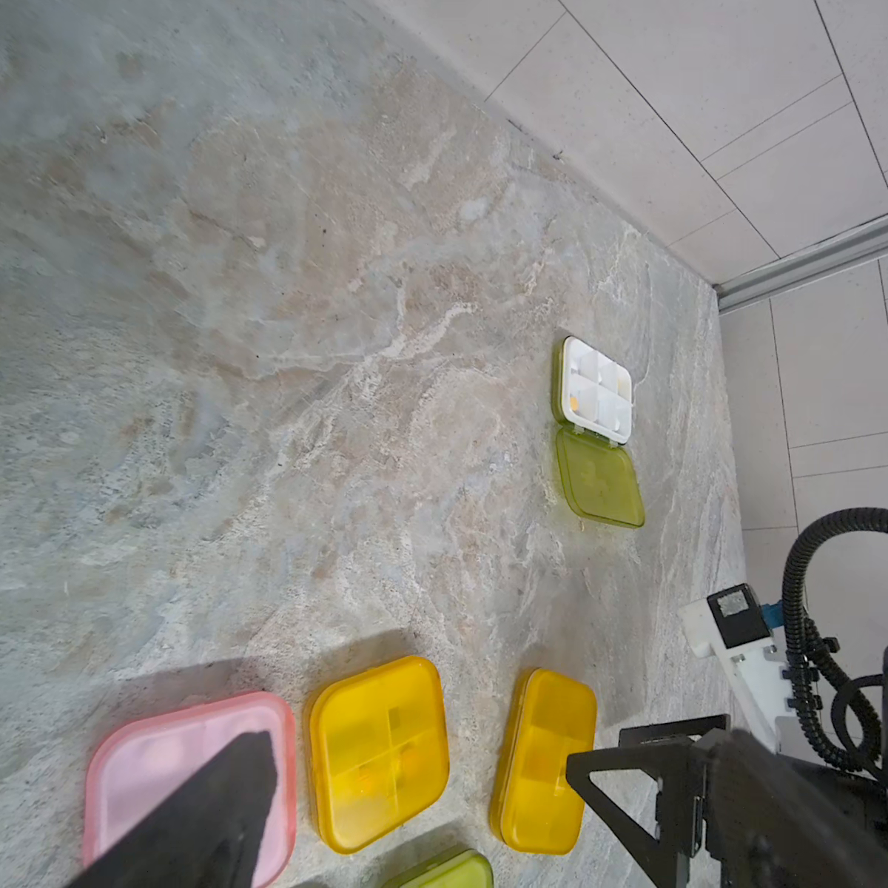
(1) Lateral shift needed to align the end effector with the open pillbox located at 596,388? (Unit: cm) Leave out the unit. Positive means right.
Solution: +8.5
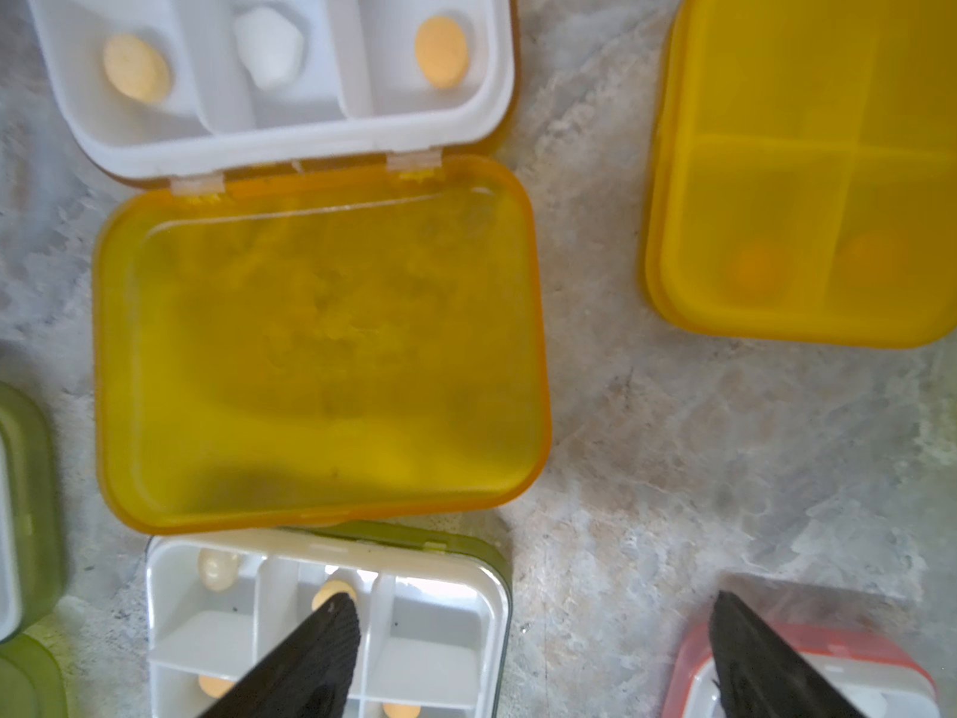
(2) Lateral shift needed to align the end effector with the open yellow-green pillbox located at 436,621? (Unit: cm) Leave out the unit. Count right as positive.
Solution: -2.8
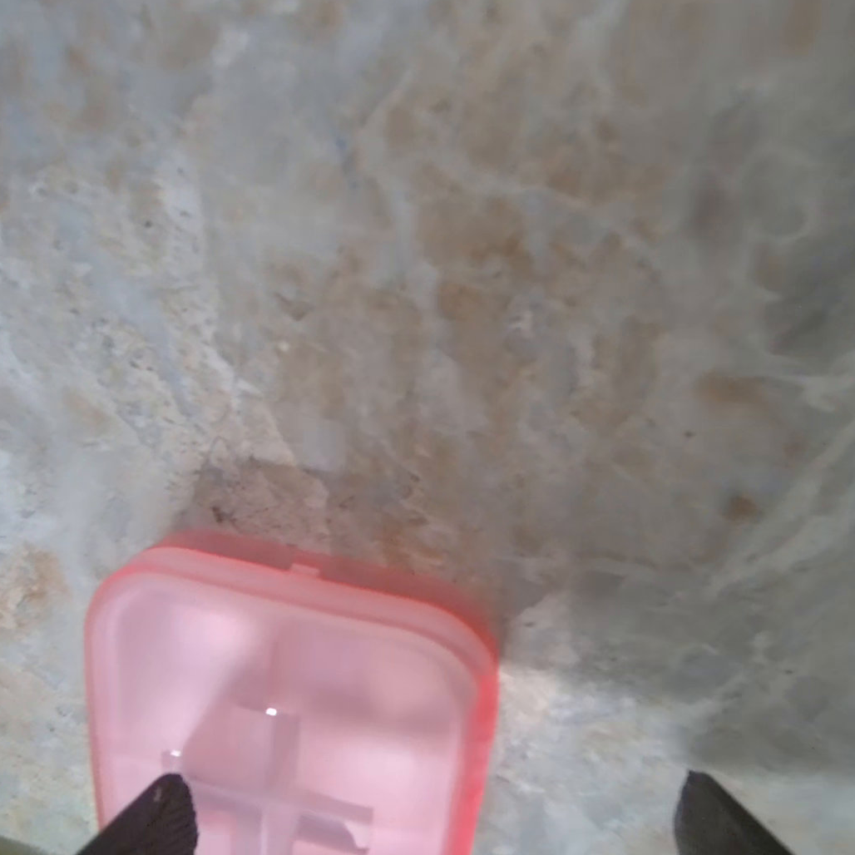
(3) Lateral shift needed to align the end effector with the closed pink pillbox located at 291,712? (Unit: cm) Leave out the unit. Positive means right.
Solution: -2.5
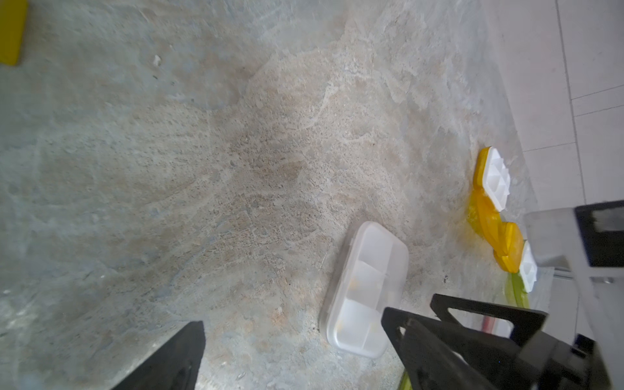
(4) Lateral shift needed to align the end effector with the box located at 365,290? (Unit: cm) Leave out the unit. Use signs: + is right.
Solution: +5.4
